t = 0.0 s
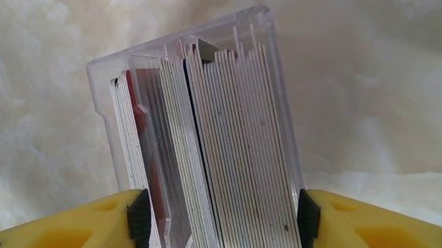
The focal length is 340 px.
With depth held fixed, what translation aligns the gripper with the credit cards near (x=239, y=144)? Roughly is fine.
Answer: right 0.00 m, up 0.01 m
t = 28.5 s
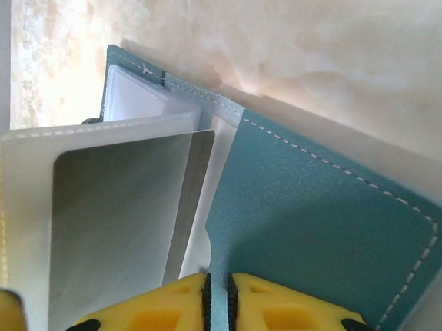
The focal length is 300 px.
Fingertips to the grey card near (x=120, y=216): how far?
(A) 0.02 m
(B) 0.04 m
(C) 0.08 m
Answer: (B)
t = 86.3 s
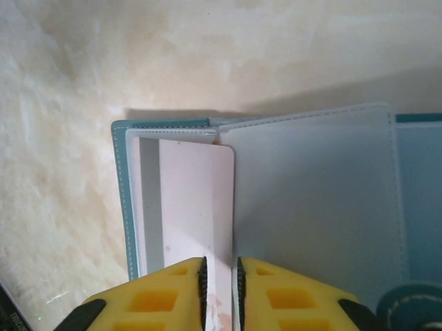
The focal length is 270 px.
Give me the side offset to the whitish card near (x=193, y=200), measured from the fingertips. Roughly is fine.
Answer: left 0.01 m
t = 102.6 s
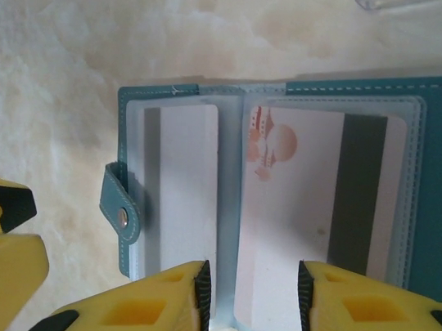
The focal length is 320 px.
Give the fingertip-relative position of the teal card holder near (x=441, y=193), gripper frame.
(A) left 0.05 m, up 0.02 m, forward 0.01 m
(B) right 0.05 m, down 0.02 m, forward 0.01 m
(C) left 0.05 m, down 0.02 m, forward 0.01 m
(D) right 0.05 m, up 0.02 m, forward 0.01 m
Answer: (D)
